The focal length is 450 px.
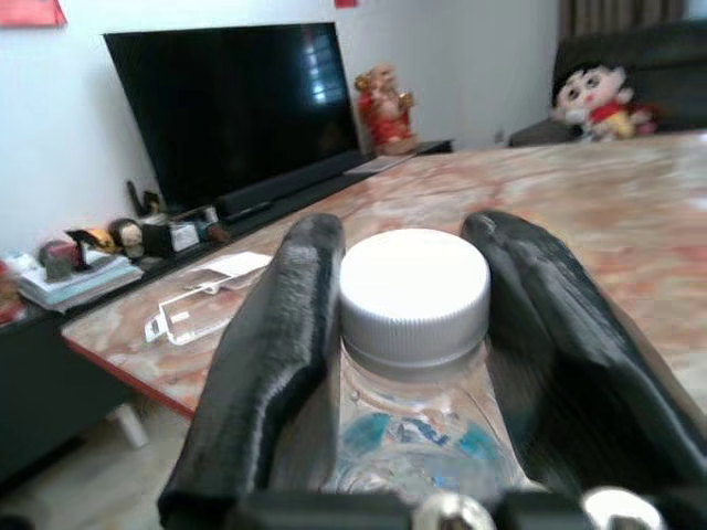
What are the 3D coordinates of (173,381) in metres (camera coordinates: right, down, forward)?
(-0.148, 0.107, 0.377)

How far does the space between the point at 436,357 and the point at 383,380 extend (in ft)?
0.034

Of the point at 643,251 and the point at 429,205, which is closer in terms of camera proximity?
the point at 643,251

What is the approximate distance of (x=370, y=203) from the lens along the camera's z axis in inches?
30.76

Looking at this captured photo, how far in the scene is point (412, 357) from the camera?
0.071 meters

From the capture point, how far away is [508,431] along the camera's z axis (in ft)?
0.237

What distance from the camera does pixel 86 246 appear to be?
4.011 ft

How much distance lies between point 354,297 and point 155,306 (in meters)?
0.546

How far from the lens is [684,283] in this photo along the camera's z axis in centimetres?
35.5

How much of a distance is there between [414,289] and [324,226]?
22mm

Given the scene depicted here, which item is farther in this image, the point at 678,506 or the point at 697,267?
the point at 697,267

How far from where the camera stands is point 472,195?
686 mm

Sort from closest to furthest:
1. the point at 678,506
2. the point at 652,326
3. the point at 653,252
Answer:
1. the point at 678,506
2. the point at 652,326
3. the point at 653,252

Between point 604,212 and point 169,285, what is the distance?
56.0 cm

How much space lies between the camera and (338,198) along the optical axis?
0.876 meters

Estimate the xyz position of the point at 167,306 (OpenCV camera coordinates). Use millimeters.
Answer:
(-213, 60, 523)

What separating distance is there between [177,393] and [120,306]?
283 millimetres

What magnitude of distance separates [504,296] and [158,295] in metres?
0.594

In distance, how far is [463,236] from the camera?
0.297 feet

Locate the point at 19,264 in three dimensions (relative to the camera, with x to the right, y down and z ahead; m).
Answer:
(-0.973, 0.029, 1.321)

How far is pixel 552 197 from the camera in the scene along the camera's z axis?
1.991 feet

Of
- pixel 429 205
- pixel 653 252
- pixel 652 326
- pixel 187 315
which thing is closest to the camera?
pixel 652 326
